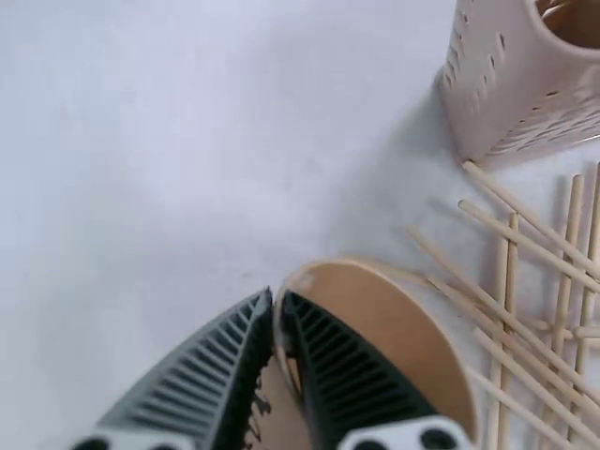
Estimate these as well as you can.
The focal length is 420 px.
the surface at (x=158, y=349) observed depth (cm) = 29.8
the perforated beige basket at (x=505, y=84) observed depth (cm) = 15.1
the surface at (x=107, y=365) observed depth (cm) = 30.7
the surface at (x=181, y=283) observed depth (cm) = 29.9
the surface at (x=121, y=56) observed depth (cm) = 32.8
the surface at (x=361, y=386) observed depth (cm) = 9.2
